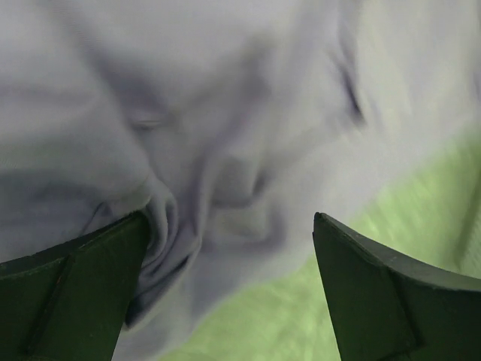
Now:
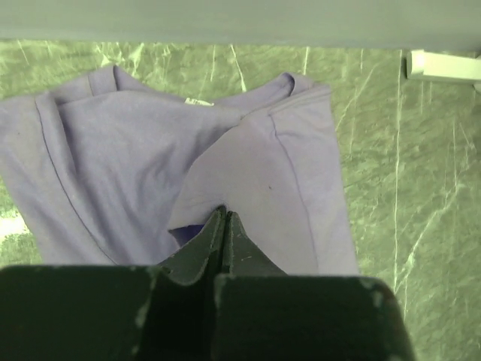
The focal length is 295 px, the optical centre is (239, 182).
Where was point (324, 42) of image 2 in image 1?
out of view
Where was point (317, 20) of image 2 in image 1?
out of view
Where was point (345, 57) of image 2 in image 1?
out of view
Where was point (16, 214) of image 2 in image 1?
out of view
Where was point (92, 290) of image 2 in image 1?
on the gripper
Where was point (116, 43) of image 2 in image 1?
out of view
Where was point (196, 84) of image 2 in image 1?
out of view
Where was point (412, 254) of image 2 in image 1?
out of view
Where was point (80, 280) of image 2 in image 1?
on the gripper
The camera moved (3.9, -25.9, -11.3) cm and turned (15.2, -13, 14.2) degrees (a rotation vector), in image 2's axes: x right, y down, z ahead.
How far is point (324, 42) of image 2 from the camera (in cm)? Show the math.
In image 1: out of view, so can't triangulate
Estimated depth ≈ 33.2 cm
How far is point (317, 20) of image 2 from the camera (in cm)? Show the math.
In image 1: out of view, so can't triangulate
Estimated depth ≈ 28.8 cm
